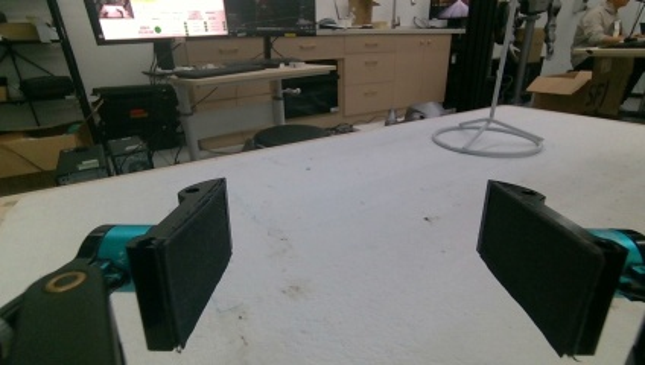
[request] What's the distance to the surface at column 478, row 175 from the camera position in cm?
[reply] 34.1 cm
[request] Estimate depth: the monitor located at column 162, row 17. Answer in cm.
[reply] 142.6 cm
